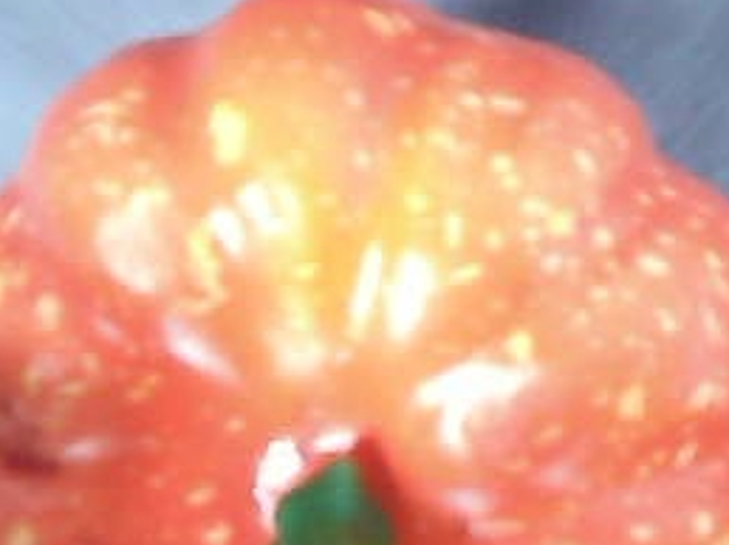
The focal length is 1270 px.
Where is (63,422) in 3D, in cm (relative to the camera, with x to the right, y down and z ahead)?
(-2.5, 1.2, 10.6)

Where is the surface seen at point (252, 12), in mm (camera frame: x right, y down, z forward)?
(-10, -23, 112)

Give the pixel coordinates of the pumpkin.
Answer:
(363, 396)

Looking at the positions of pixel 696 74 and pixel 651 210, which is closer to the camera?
pixel 651 210

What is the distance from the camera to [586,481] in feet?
0.338

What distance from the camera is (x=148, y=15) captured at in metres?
0.202

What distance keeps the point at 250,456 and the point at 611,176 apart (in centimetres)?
3.8

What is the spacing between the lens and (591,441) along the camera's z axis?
0.101m

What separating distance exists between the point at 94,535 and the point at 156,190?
0.098 ft

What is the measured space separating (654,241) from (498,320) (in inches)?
0.66

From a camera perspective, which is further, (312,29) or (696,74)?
(696,74)

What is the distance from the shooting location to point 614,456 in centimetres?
10.3

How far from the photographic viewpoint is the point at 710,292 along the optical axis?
0.107 metres

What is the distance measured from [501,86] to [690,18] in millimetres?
99

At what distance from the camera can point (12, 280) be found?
0.356ft

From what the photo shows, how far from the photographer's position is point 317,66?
0.106m

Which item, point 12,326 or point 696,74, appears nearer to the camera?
point 12,326

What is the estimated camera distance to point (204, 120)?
0.104 meters
